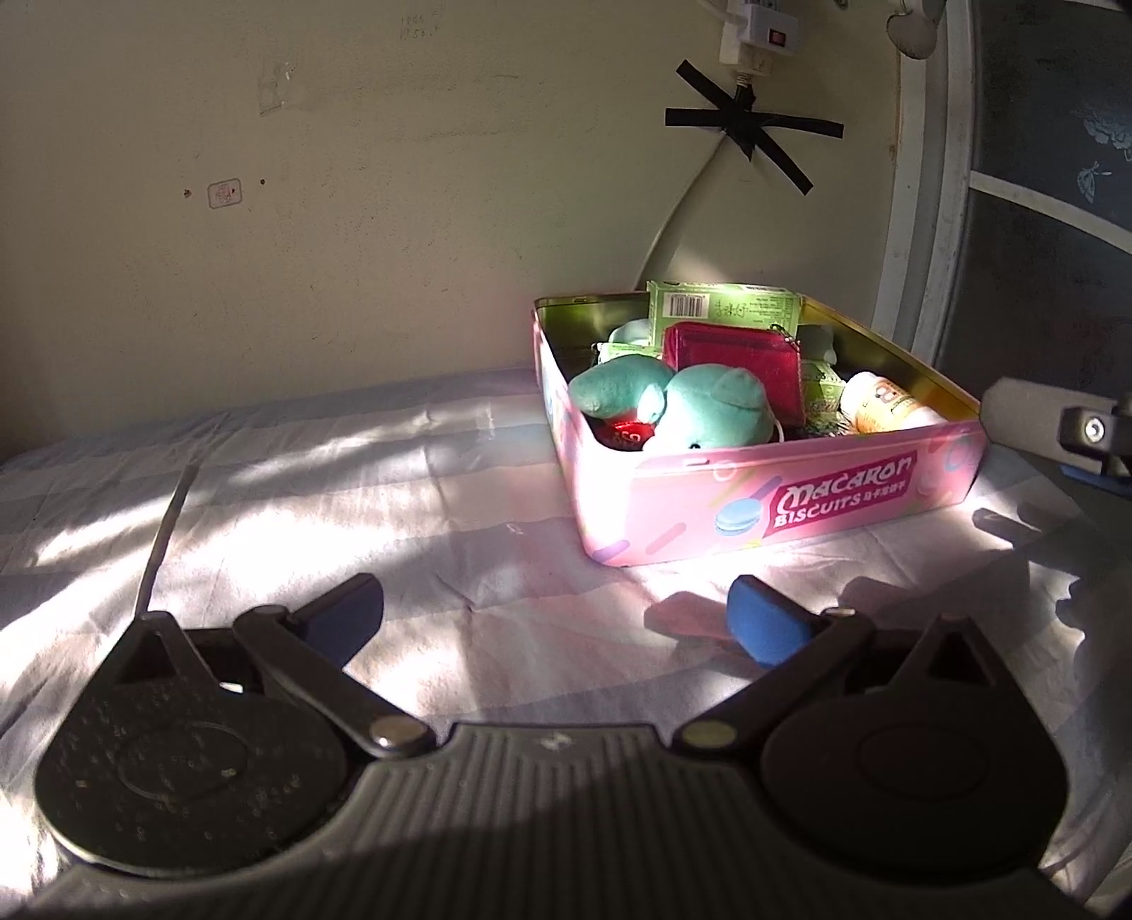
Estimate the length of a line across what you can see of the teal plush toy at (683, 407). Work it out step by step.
Real size ≈ 11.2 cm
Edges: (570, 394), (774, 419)
Size in pixels = √((774 − 570)² + (419 − 394)²) = 206 px
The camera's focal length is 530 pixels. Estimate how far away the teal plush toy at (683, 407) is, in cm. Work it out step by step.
Distance from the camera = focal length × real size / size in pixels = 530 × 11.2 / 206 = 28.8 cm
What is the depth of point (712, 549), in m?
0.279
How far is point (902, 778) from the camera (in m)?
0.044
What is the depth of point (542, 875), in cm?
3.9
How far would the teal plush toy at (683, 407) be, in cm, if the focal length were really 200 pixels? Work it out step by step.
Distance from the camera = focal length × real size / size in pixels = 200 × 11.2 / 206 = 10.9 cm
